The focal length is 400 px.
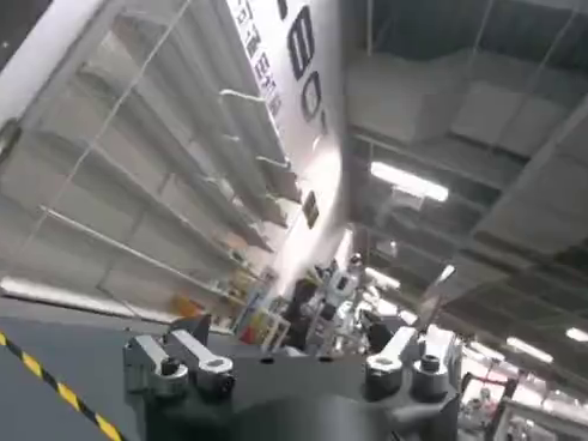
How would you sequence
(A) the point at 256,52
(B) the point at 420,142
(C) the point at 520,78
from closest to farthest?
(A) the point at 256,52
(C) the point at 520,78
(B) the point at 420,142

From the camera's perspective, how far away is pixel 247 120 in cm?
301.2

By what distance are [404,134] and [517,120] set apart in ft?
5.627

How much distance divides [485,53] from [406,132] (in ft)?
6.575

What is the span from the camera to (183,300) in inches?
134.40

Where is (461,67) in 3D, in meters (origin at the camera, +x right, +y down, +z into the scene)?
(1.812, -1.654, 4.427)

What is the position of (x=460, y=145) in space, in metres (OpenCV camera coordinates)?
(2.402, -1.081, 5.903)

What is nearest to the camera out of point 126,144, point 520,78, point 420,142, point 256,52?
point 126,144

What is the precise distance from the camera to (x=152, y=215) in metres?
2.453

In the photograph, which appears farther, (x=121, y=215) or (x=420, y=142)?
(x=420, y=142)

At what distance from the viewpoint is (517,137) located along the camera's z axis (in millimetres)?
4977

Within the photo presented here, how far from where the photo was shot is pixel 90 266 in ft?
6.897

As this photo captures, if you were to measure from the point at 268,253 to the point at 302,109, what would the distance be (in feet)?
5.669

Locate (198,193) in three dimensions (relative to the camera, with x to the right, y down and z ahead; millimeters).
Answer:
(-712, -198, 2903)

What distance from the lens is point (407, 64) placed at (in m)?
4.791

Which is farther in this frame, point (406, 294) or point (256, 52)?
point (406, 294)

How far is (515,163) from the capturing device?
5585mm

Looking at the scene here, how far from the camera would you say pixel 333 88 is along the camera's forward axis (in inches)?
198.55

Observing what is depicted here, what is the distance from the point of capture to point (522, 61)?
3994mm

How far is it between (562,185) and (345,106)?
2.888 metres

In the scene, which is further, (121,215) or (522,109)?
(522,109)

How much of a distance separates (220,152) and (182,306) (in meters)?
1.426

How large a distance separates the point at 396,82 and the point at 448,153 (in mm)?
1447
